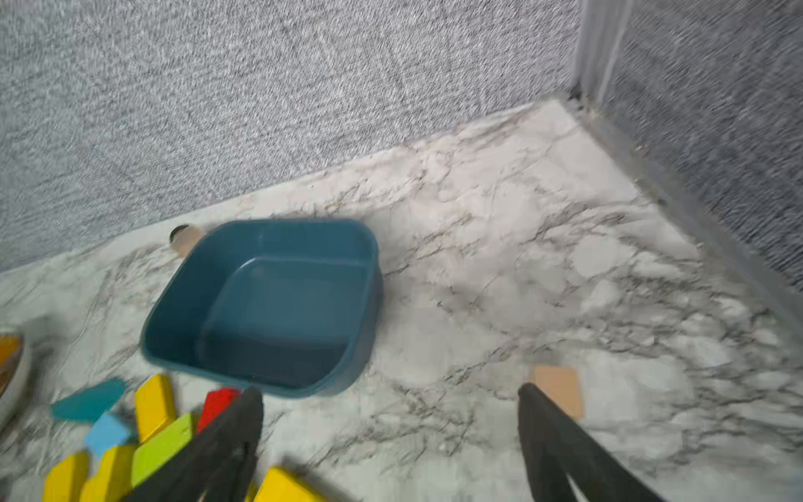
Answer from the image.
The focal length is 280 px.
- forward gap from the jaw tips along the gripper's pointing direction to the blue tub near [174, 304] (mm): 193
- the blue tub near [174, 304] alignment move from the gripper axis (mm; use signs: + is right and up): -250, -114
